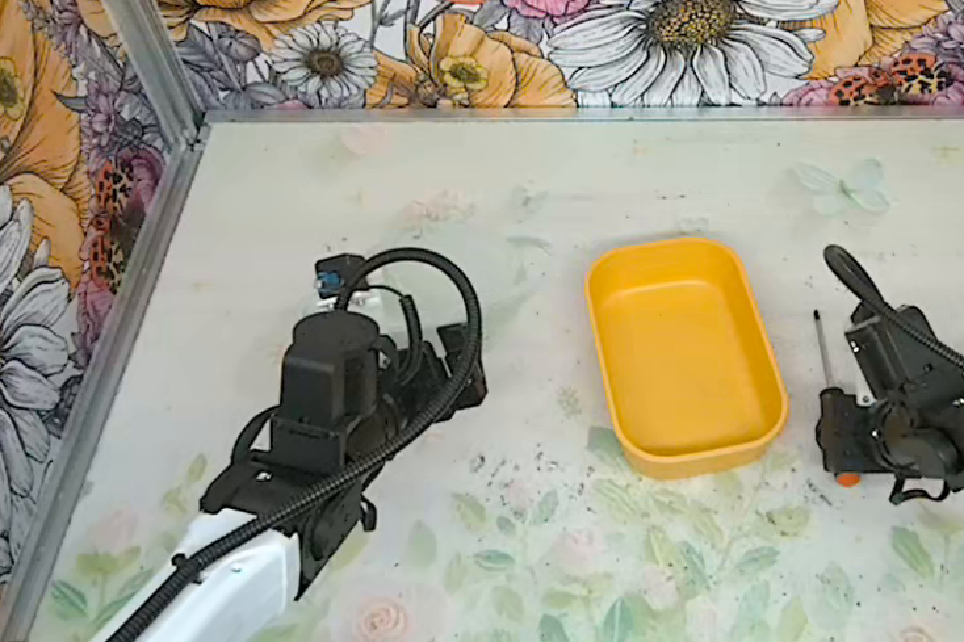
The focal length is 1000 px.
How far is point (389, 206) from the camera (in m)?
1.142
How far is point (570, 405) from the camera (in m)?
0.982
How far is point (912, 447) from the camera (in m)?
0.723
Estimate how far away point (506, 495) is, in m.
0.923
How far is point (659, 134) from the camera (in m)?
1.232
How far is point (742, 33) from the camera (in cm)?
118.8
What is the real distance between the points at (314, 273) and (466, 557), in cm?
31.1
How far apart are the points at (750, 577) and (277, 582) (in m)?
0.447
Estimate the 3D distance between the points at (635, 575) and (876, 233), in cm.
48.5
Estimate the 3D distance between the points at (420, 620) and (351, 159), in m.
0.561
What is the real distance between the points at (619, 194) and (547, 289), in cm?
14.9
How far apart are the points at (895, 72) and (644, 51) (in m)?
0.319
